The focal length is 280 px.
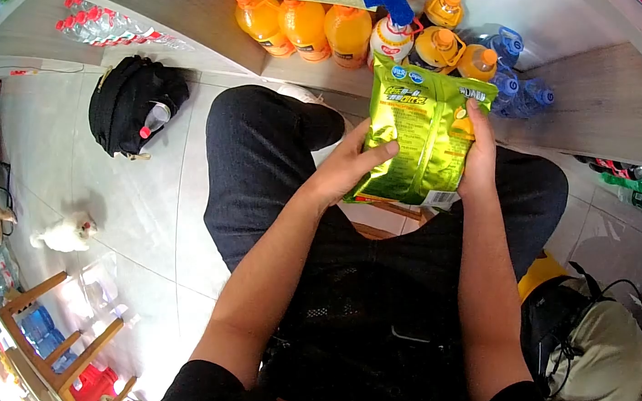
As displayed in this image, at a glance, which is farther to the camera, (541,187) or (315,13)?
(315,13)

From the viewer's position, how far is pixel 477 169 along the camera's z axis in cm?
29.3

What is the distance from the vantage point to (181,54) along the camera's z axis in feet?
2.515

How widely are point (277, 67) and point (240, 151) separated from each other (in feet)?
1.630

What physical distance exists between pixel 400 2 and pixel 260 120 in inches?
10.43

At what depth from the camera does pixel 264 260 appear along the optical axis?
0.324 m

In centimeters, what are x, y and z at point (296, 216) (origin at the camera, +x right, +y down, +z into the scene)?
(-3.0, 1.9, 33.6)

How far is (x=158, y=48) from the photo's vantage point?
737 mm

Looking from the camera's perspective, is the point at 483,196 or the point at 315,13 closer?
the point at 483,196

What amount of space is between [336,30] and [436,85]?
273 mm

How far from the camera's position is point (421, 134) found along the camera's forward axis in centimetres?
28.9

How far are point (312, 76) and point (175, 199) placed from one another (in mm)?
651

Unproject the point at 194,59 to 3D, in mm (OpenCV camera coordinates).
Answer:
(-439, -468, 786)

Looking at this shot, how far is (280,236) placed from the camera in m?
0.331

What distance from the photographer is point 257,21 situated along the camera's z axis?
18.87 inches

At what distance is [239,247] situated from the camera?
38.4cm

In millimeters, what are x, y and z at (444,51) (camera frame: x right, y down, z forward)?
(224, -281, 434)

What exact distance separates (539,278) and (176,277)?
1.352 m

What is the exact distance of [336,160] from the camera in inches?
12.72

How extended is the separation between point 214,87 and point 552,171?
947 mm
